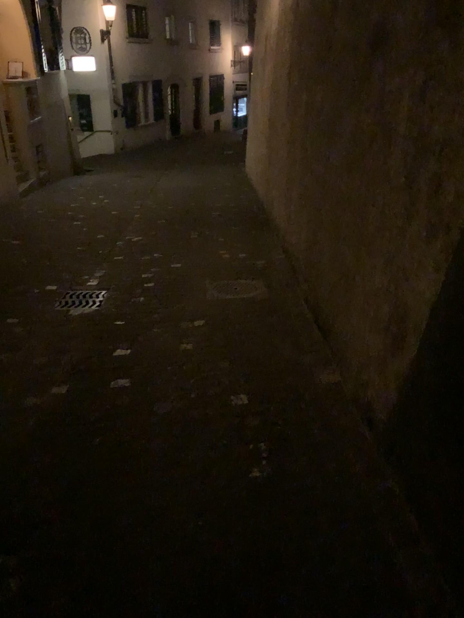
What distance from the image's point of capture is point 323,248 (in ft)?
10.8

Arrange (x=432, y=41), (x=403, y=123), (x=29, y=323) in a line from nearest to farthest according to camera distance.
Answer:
(x=432, y=41) → (x=403, y=123) → (x=29, y=323)

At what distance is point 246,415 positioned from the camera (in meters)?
2.48

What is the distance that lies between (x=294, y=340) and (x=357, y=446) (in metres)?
1.22

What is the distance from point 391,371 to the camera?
195cm

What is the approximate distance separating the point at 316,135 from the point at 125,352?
2.02 metres

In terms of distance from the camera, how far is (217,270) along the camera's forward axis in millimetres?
4973

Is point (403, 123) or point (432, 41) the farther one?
point (403, 123)

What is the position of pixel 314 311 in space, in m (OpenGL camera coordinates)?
(0.60, -0.07, -3.68)

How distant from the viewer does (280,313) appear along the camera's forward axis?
385 centimetres

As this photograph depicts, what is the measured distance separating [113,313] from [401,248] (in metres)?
2.57

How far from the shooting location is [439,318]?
1.58m

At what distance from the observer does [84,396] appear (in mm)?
2727

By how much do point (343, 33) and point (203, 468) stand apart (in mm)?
2474

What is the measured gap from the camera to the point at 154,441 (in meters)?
2.30

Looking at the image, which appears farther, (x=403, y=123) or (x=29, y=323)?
(x=29, y=323)

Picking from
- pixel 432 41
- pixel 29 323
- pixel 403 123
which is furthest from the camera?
pixel 29 323

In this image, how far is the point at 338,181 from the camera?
9.80ft

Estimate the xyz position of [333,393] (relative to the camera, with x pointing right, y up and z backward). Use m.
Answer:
(0.53, -0.47, -2.64)

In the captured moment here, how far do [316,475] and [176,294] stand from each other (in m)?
2.55

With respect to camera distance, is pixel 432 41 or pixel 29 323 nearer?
pixel 432 41

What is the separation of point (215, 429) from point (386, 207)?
124 cm

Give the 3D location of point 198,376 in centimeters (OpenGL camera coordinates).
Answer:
(-19, -42, -289)
